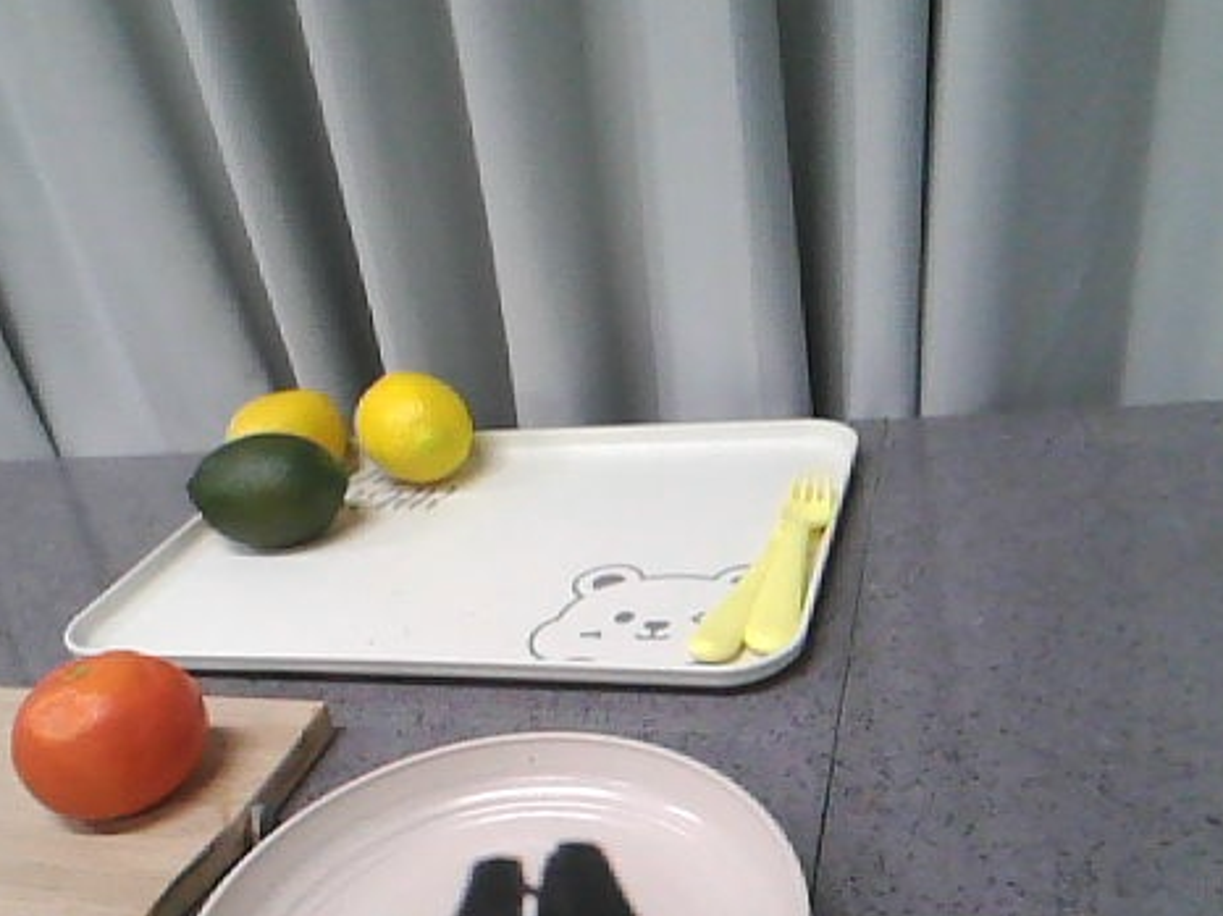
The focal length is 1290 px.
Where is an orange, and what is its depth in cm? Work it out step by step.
Location: (108, 730)
Opposite edges: (89, 656), (129, 814)
Span in the image = √((129 − 89)² + (814 − 656)²) = 163 px
Physical span ≈ 6.2 cm
Depth = focal length × physical span ÷ span in the image = 1290 × 6.2 ÷ 163 = 49.1 cm
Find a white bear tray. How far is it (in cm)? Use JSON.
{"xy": [576, 552], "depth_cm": 65.9}
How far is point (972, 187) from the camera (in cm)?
68.1
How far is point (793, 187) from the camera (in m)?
0.727
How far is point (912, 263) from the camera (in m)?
0.714
